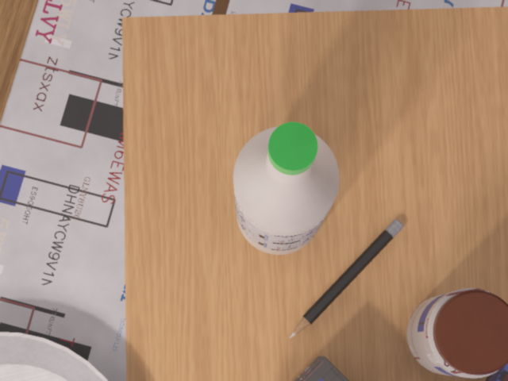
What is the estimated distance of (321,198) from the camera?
0.711 meters

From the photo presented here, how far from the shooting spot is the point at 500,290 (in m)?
0.906

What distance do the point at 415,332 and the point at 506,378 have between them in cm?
8.7

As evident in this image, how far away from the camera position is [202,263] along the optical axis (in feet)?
2.983

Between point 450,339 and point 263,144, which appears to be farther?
point 450,339

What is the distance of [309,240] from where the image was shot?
90.2 cm

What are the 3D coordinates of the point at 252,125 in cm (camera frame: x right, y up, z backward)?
(-0.1, 5.9, -92.8)

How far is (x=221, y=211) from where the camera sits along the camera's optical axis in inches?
36.07

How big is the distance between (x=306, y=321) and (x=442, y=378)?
128 mm

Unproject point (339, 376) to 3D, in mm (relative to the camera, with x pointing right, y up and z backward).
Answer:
(68, -149, -821)

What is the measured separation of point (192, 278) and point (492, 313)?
27.0 cm

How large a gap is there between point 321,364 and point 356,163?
197 mm

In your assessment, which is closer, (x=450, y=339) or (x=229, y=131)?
(x=450, y=339)

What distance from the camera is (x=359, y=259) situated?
0.901 m

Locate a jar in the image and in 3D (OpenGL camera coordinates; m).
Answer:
(460, 333), at (0.155, -0.107, -0.770)

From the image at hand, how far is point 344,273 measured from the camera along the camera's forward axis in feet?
2.956

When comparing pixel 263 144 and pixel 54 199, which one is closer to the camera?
pixel 263 144

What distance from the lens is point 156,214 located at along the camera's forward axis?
0.916m
